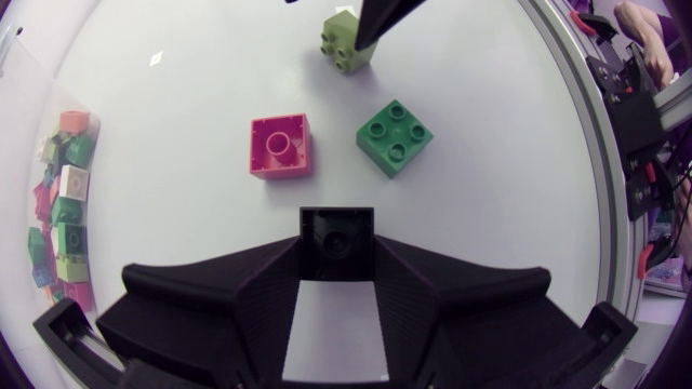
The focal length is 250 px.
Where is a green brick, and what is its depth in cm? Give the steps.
Position in the image: (393, 136)
Edges: (373, 118), (413, 157)
Size in the image = √((413 − 373)² + (157 − 118)²) = 56 px
Actual size ≈ 3.0 cm
Distance = focal length × actual size ÷ size in the image = 250 × 3.0 ÷ 56 = 13.4 cm
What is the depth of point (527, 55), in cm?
16.1
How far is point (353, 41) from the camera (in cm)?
13.1
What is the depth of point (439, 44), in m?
0.165
